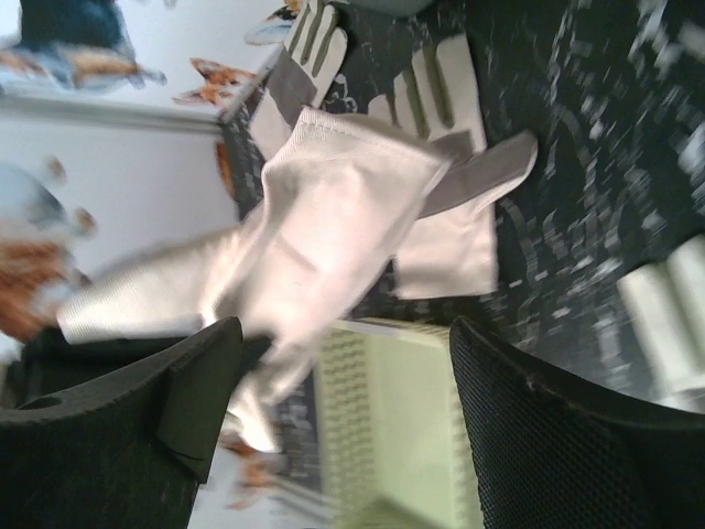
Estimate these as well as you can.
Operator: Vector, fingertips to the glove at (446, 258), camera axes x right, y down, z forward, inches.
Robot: (4.0, -1.2, 12.1)
